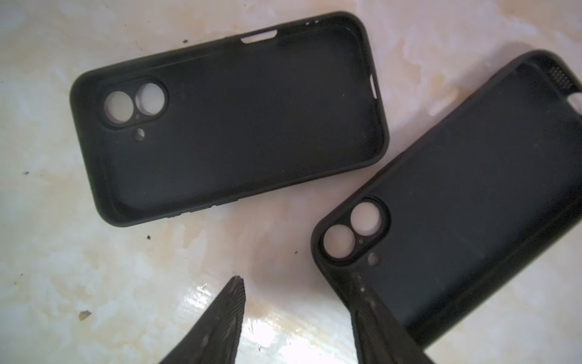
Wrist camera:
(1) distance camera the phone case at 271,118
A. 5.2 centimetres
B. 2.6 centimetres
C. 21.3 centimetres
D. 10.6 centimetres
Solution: D
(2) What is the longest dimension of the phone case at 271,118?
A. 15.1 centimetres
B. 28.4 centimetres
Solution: A
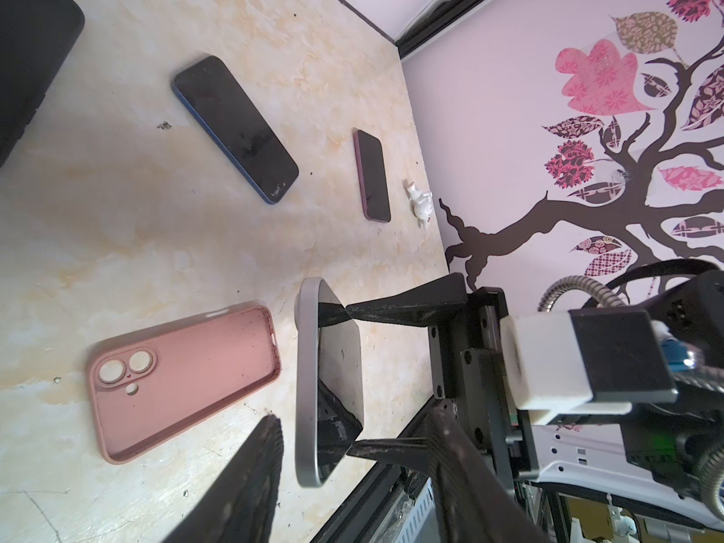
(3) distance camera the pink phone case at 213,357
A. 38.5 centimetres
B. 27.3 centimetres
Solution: B
